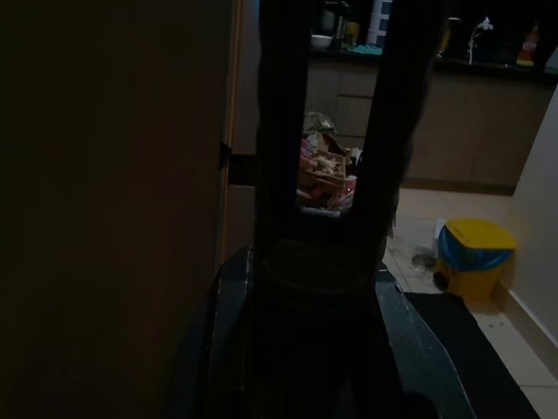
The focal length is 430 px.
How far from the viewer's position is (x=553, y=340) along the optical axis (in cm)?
123.6

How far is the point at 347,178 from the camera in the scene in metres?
1.530

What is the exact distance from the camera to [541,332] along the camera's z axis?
1.272 meters

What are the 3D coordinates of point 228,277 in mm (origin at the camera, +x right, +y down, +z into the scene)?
(-10, 13, 83)

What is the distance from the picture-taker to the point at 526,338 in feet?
4.348

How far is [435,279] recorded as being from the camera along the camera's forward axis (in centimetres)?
163.2

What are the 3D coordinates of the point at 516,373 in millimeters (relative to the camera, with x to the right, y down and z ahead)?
(655, 451, 1217)

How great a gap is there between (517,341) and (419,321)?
4.842ft

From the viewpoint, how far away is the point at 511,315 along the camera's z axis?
1406 millimetres

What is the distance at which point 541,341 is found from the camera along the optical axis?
1270 mm

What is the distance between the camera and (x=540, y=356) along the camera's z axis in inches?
49.97

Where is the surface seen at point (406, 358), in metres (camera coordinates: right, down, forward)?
(0.020, 0.024, 0.069)

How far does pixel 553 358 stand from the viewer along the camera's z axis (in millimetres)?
1221
